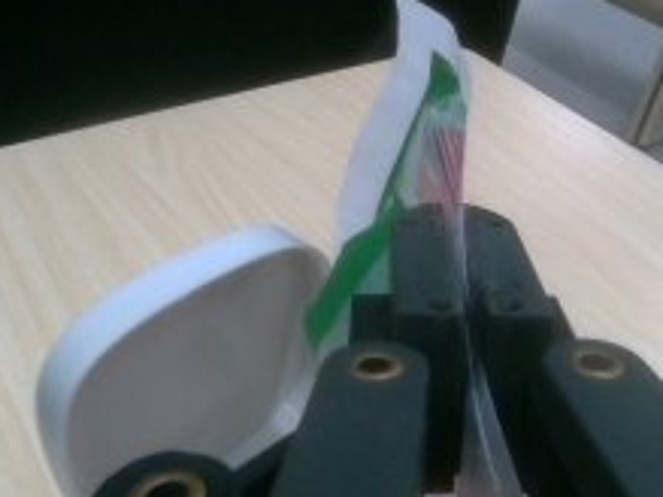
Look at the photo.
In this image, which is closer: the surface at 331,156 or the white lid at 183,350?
The white lid at 183,350
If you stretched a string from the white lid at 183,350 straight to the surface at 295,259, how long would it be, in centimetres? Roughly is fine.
3 cm
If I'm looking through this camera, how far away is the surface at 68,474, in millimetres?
136 mm
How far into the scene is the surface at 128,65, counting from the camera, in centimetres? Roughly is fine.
65 cm
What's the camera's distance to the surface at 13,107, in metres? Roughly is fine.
0.61 m
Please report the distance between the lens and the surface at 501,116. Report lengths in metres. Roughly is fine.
0.55 m
